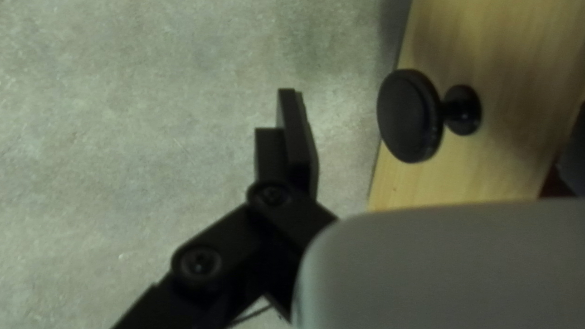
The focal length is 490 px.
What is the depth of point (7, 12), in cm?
15.1
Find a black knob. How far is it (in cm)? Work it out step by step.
Pixel: (416, 97)
Edge pixels: (412, 162), (435, 88)
Size in pixels = sqrt((435 - 412)^2 + (162 - 88)^2) = 77 px
True size: about 2.5 cm
Distance = focal length * true size / size in pixels = 490 * 2.5 / 77 = 15.9 cm
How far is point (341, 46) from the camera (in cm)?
19.5
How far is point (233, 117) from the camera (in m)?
0.194
